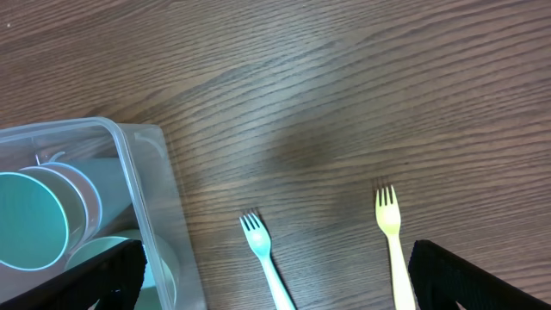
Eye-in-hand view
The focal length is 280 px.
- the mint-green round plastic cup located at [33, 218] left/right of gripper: left
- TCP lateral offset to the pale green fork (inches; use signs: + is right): 4.8
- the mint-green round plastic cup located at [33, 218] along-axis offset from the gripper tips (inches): 3.9
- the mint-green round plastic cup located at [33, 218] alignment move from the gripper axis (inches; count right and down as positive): -7.2, 2.4
